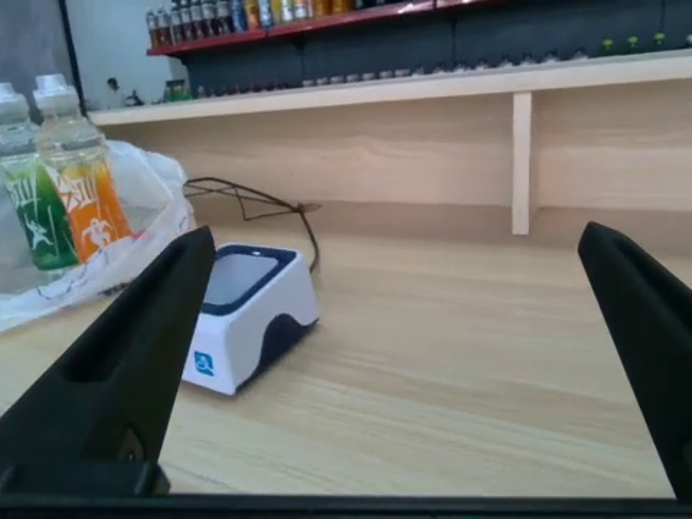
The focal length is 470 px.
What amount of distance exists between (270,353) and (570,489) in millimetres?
219

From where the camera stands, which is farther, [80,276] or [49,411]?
[80,276]

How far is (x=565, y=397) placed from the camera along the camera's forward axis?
279 millimetres

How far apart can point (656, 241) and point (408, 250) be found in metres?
0.250

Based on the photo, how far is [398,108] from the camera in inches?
25.17

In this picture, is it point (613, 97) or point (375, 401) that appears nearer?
point (375, 401)

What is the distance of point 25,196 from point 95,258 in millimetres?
141

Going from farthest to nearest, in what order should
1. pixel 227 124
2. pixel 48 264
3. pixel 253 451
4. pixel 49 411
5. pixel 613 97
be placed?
1. pixel 227 124
2. pixel 48 264
3. pixel 613 97
4. pixel 253 451
5. pixel 49 411

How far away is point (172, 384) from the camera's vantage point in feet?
0.305

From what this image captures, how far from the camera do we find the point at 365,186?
2.352ft

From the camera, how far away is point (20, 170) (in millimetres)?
570

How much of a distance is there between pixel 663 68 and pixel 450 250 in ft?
0.853

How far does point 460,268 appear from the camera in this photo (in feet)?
1.529

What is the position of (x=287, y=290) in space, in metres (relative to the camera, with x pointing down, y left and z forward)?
(0.025, 0.045, 0.373)

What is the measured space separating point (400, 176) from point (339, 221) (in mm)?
111

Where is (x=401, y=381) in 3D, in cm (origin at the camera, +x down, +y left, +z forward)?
(8.3, -3.8, 32.0)

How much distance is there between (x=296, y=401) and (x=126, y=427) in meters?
0.253

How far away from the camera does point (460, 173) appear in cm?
63.3

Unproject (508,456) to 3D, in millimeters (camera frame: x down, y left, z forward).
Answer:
(105, -87, 247)

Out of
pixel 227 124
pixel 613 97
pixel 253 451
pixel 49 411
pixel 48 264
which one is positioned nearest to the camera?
pixel 49 411

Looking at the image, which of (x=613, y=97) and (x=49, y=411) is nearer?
(x=49, y=411)

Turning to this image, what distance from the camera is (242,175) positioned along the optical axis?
83.0cm

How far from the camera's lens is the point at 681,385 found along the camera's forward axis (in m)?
0.080
